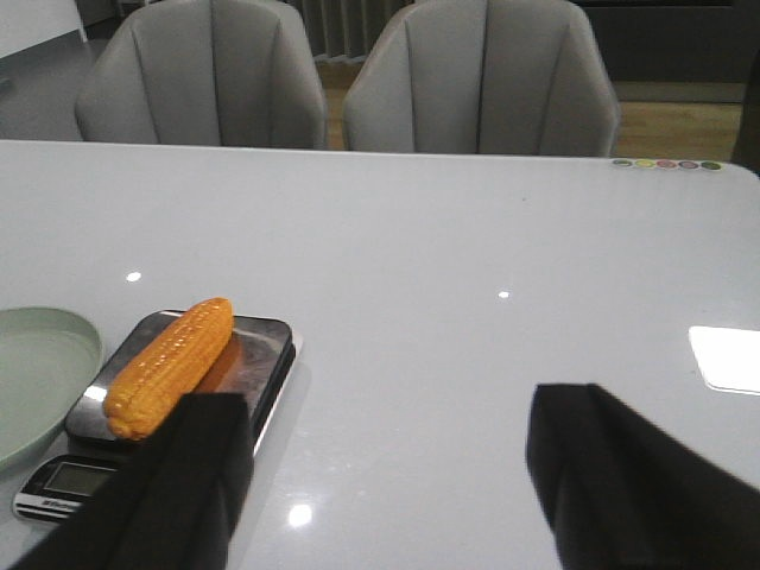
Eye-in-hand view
Prompt: If the photo were flipped horizontally, which side would the corn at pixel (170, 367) be on, left or right?
(A) left (B) right
Response: B

Prompt: Say the corn is blown rightward. Does it drift toward the edge or the middle of the image?
(A) the middle (B) the edge
Response: A

